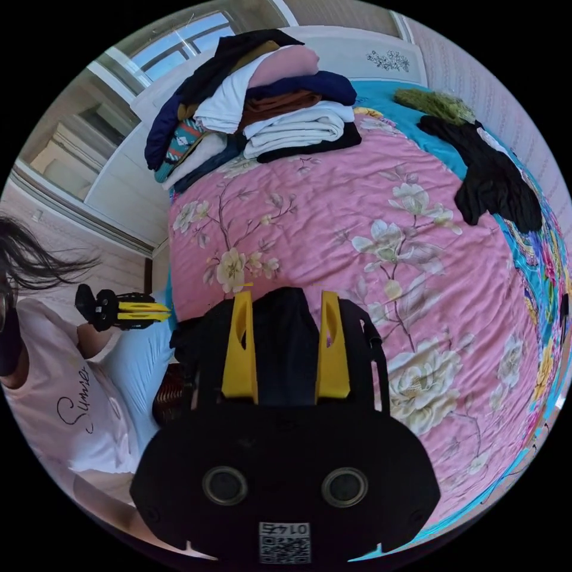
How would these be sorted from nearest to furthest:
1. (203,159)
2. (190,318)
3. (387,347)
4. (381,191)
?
(387,347) → (381,191) → (190,318) → (203,159)

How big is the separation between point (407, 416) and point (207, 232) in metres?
0.60

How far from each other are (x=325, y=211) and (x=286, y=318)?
226 mm

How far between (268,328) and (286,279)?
0.318 feet

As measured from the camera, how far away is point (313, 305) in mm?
290

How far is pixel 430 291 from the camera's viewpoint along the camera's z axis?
0.23 m

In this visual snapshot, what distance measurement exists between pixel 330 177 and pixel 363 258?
212 mm

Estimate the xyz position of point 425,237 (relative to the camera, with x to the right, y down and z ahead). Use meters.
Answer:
(0.262, -0.105, 0.244)

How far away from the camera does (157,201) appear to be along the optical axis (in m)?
1.00

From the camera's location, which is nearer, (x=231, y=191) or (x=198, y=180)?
(x=231, y=191)

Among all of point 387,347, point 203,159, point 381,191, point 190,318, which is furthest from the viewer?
point 203,159

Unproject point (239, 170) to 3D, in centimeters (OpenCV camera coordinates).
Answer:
(-15.1, -38.2, 42.7)

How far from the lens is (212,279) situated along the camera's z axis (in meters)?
0.36

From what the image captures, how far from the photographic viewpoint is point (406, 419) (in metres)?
0.19

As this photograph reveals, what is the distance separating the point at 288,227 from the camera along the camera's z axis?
12.89 inches

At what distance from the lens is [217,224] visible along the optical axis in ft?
1.26

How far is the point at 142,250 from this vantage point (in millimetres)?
1315

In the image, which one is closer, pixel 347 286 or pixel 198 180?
pixel 347 286

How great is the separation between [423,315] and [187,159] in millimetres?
839

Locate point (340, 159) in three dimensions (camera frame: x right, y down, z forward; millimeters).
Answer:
(131, -332, 328)

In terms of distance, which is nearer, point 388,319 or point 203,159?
point 388,319

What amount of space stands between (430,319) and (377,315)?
100mm

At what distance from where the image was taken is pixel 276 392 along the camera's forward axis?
242mm
